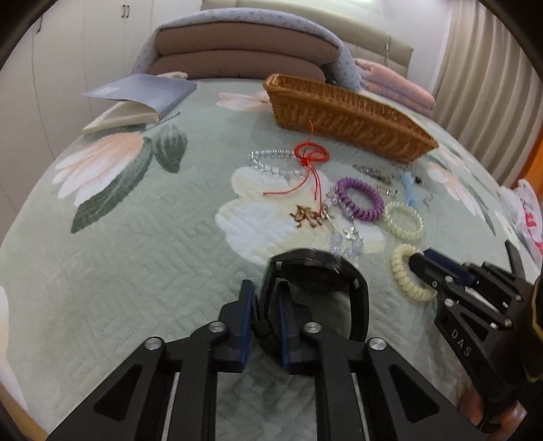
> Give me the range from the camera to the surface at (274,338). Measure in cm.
9.5
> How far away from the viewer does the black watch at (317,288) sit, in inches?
4.8
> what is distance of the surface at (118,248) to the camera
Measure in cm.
12.8
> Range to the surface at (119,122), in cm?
25.9
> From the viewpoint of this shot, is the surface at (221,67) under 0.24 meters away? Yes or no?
no
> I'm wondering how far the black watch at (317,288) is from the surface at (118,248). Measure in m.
0.143
